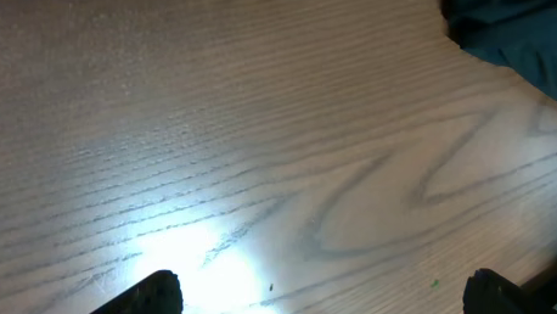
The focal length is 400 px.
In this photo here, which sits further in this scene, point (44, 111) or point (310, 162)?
point (310, 162)

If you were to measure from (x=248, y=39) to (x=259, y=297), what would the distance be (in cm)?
16.9

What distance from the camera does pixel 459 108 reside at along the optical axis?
301 millimetres

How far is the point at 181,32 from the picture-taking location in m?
0.224

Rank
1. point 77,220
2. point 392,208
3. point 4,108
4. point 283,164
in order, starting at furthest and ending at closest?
point 392,208 > point 283,164 > point 77,220 > point 4,108

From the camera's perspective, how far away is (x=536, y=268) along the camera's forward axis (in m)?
0.378

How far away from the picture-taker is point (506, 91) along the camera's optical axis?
0.316 metres

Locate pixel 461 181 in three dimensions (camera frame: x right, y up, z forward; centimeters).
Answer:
(15.4, -2.1, 31.8)

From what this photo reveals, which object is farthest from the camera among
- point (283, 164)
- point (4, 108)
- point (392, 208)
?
point (392, 208)

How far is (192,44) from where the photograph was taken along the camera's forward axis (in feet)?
0.745

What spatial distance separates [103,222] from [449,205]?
0.254 meters

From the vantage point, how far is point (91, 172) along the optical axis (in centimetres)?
22.4

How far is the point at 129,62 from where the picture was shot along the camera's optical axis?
219 millimetres

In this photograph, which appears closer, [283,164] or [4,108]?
[4,108]

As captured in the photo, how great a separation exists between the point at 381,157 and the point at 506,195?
5.82 inches

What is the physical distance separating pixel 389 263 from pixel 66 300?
0.218 m

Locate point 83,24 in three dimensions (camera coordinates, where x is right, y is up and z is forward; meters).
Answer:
(-0.097, 0.066, 0.208)

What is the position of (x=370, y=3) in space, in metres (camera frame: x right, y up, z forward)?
(0.062, 0.103, 0.258)

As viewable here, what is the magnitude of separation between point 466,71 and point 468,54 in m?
0.013

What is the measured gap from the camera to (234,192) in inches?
9.95

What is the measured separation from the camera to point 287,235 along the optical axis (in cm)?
27.2

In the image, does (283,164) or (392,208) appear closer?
(283,164)

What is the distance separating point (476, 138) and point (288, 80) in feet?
0.572
